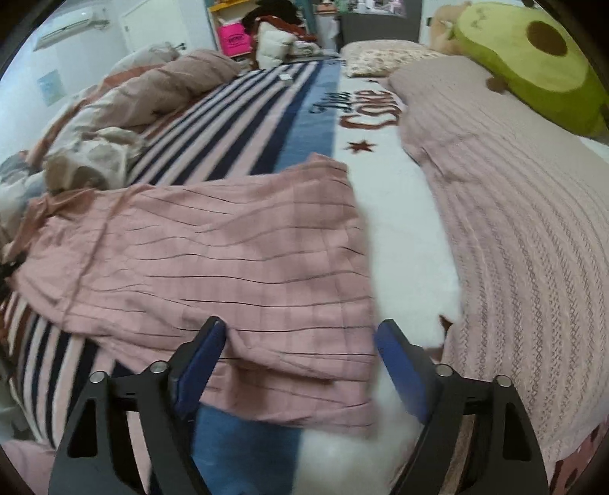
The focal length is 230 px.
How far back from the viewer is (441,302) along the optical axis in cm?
13.1

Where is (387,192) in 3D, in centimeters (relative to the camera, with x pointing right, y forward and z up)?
(8.2, 20.0, 6.1)

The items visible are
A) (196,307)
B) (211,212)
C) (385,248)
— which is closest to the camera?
(196,307)

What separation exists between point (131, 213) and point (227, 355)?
204mm

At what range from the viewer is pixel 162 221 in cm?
19.5

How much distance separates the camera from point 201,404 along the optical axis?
0.118 m

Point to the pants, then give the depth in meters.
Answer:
(297, 362), 0.113 meters

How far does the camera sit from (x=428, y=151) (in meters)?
0.196

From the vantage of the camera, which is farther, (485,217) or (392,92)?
(392,92)

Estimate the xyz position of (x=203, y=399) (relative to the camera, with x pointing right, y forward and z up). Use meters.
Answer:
(-0.057, 0.115, -0.085)

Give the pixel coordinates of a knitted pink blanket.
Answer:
(514, 229)

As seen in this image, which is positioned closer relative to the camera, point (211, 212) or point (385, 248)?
point (385, 248)

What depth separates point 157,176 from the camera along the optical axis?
32.2 cm

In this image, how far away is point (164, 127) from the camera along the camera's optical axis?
0.518 metres

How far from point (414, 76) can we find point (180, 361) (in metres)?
0.485

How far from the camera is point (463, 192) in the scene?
14.5 centimetres

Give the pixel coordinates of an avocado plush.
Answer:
[533,57]

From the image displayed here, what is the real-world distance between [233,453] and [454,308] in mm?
164

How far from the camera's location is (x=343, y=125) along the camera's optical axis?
30.0cm

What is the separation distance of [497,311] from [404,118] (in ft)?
0.963
